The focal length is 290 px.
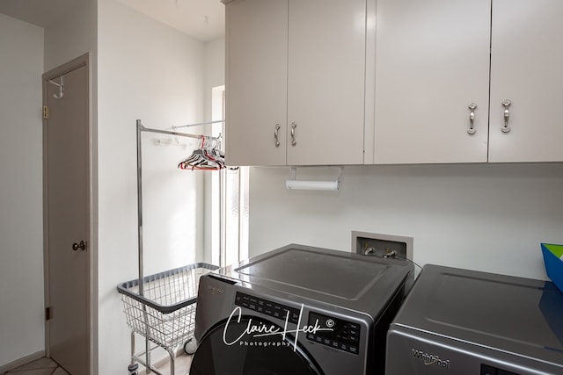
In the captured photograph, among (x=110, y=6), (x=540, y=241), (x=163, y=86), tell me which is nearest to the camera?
(x=540, y=241)

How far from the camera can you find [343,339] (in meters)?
0.72

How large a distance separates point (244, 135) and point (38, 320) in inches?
94.9

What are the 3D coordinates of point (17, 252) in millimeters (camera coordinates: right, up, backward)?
(-2044, -503, -2230)

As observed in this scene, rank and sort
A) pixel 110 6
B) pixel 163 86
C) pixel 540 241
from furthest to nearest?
pixel 163 86
pixel 110 6
pixel 540 241

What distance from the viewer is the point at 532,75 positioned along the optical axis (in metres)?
0.83

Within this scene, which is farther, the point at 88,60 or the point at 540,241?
the point at 88,60

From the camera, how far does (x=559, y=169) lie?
3.39 feet

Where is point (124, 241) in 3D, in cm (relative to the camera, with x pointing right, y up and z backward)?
(-106, -37, -195)

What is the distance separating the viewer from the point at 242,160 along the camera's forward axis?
57.5 inches

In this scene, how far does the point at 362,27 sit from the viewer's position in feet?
3.59

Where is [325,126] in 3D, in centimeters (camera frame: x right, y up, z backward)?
(18, 26, -120)

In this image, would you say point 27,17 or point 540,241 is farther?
point 27,17

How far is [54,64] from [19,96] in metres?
0.37

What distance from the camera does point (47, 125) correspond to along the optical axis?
7.57 ft

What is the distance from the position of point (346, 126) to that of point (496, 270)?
0.82 meters

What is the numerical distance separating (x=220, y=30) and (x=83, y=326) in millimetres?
2344

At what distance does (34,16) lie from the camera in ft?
6.80

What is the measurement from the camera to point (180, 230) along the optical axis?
91.7 inches

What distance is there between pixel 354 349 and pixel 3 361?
286 centimetres

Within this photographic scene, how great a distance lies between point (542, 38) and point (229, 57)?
4.11 ft

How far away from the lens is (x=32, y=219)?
7.55ft
